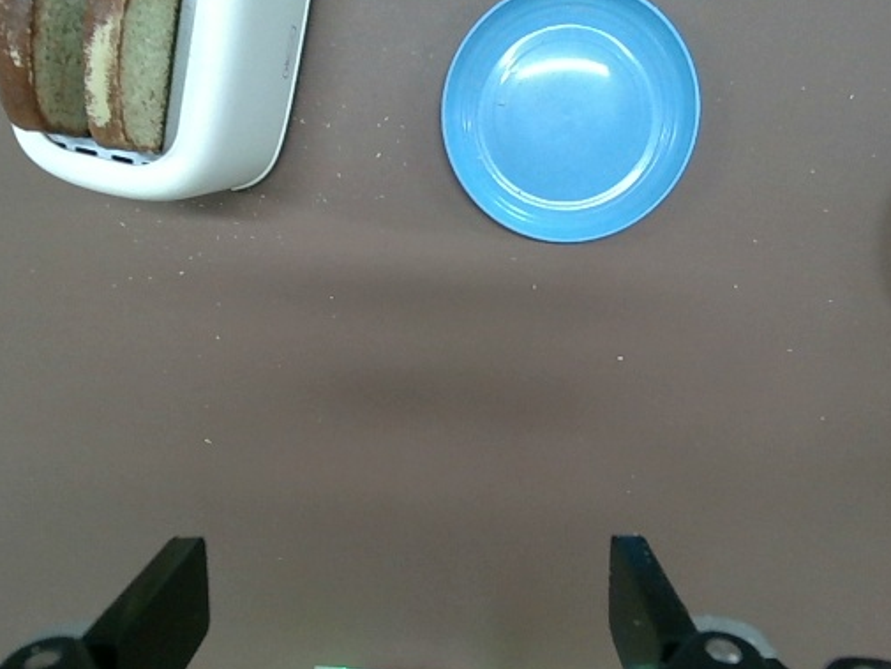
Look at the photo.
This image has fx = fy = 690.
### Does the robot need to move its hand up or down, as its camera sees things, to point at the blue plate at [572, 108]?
Up, as the camera sees it.

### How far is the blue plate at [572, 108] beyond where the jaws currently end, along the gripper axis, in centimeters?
About 39 centimeters along the axis.

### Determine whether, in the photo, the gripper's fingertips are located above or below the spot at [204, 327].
In the photo, the gripper's fingertips are below the spot at [204, 327].

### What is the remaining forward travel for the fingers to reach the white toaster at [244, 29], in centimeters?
Around 26 centimeters to go.

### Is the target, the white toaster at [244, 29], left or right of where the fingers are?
Going by the photo, left.

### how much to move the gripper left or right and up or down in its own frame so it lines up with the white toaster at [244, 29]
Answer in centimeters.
It's 12 centimeters left and 20 centimeters up.

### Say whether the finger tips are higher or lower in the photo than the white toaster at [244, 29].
In the photo, the finger tips appear lower than the white toaster at [244, 29].

